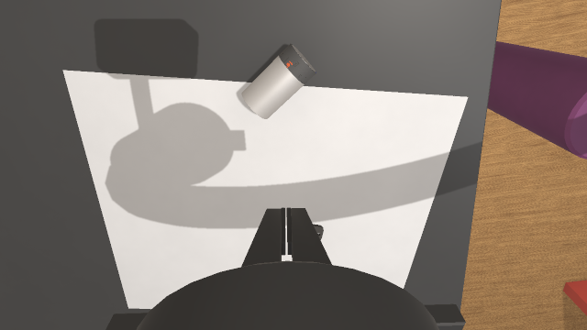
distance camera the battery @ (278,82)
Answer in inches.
Roughly 10.1 in.
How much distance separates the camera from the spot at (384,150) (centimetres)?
About 32.2 cm from the camera.
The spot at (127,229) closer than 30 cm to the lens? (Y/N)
N
